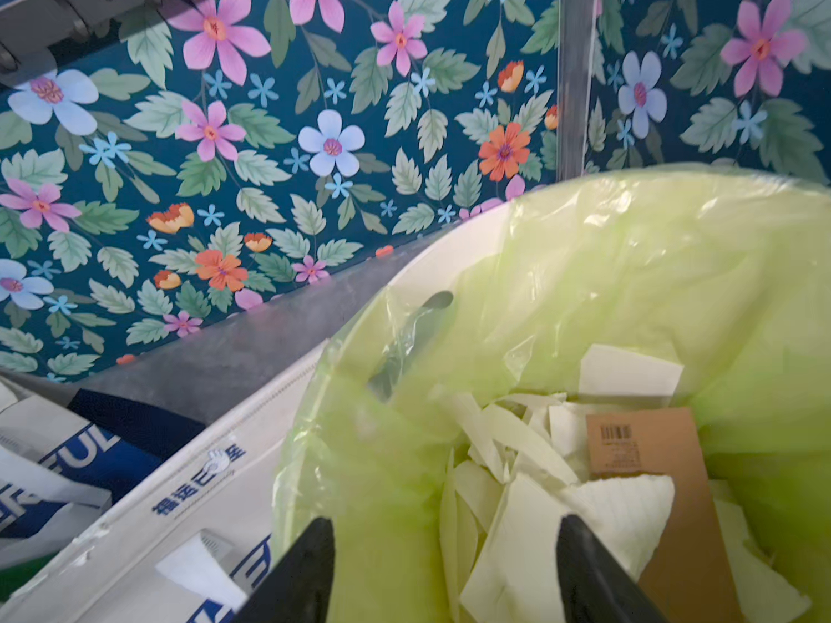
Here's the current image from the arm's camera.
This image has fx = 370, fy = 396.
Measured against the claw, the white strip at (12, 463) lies left.
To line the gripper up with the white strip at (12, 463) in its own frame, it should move 35.3 centimeters to the left and 14.7 centimeters down.
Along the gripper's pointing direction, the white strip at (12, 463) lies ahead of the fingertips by 16.3 centimeters.
